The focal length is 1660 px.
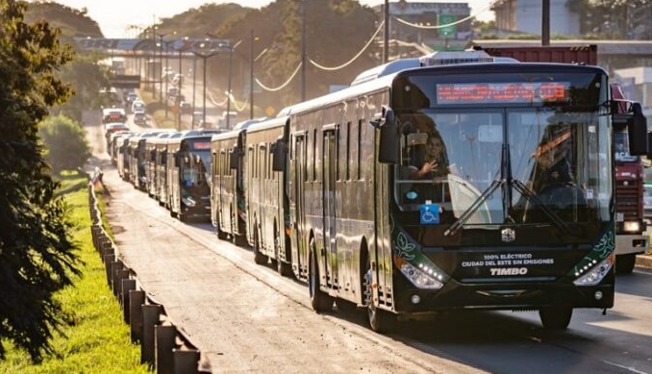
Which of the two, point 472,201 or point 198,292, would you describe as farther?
point 198,292

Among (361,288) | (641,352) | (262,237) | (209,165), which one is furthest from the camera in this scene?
(209,165)

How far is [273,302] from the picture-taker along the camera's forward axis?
25189 mm

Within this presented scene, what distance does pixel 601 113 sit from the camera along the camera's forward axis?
704 inches

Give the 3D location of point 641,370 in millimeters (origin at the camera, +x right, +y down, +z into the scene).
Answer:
(2888, 1679, 15207)

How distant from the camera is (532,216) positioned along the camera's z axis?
17.7m

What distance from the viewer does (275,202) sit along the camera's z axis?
30.9m

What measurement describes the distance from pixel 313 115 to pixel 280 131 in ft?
20.2

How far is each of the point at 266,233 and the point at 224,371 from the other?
17.1m

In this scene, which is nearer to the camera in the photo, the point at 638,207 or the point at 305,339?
the point at 305,339

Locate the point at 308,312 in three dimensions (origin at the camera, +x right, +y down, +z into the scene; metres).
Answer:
(-0.25, 1.75, 23.09)

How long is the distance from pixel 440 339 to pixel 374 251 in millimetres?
1275

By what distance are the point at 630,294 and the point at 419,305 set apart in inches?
313

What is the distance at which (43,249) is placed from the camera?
18.6 metres

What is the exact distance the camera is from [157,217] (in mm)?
64147

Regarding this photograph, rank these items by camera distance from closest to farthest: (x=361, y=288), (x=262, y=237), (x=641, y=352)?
(x=641, y=352), (x=361, y=288), (x=262, y=237)

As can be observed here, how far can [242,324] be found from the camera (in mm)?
21580

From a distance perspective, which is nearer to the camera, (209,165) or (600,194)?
(600,194)

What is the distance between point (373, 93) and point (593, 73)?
2.57 metres

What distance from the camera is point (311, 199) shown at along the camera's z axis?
78.6 ft

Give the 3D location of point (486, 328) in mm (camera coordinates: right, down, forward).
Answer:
(1930, 1704, 20054)

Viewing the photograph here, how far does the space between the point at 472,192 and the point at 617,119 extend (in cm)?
301

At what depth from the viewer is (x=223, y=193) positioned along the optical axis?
46760 mm
